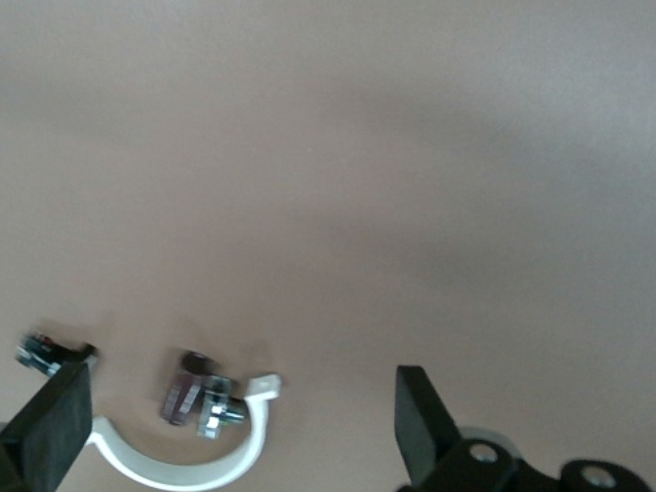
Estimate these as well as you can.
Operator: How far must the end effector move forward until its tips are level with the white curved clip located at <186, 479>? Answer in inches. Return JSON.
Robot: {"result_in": 12.2}
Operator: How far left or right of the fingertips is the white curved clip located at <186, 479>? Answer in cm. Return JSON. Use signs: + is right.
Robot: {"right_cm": -7.6}
